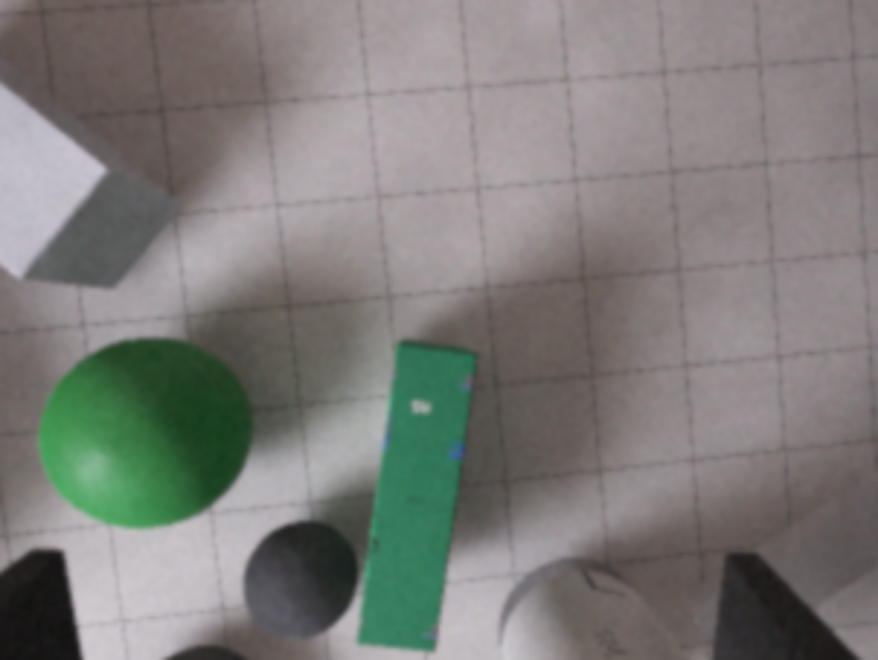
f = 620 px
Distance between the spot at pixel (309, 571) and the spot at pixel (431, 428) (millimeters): 75
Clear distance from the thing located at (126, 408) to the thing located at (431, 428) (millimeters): 48
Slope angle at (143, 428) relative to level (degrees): 21
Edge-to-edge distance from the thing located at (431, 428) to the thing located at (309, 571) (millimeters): 4
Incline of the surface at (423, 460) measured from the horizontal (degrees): 0
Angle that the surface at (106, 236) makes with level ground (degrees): 90
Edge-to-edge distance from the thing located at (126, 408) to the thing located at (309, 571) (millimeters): 22
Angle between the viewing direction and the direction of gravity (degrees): 1
